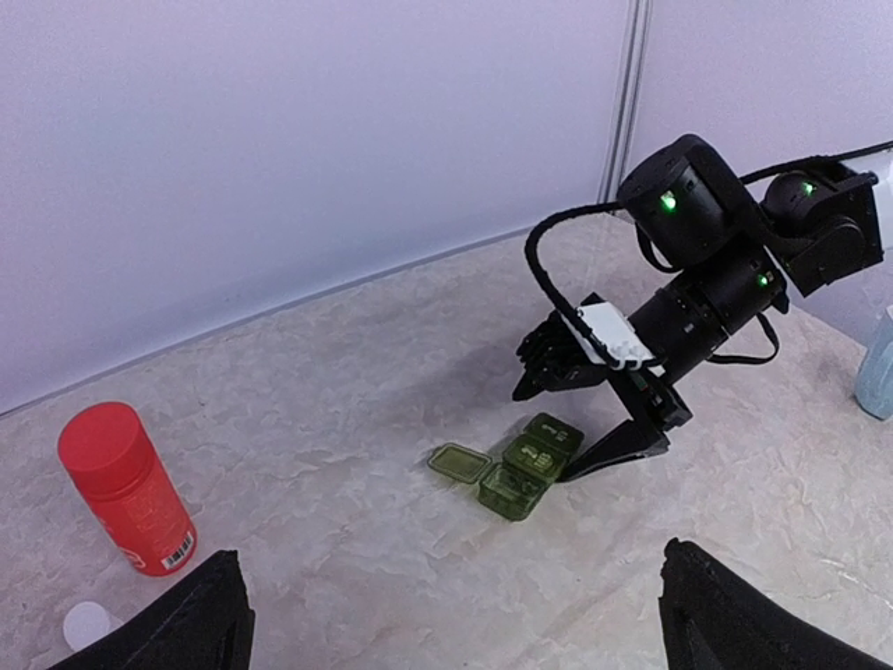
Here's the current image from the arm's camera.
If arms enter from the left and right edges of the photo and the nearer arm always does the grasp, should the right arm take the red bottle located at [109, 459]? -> No
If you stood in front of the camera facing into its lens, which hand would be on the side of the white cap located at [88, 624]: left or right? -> Right
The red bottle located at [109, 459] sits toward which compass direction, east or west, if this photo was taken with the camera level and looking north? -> West
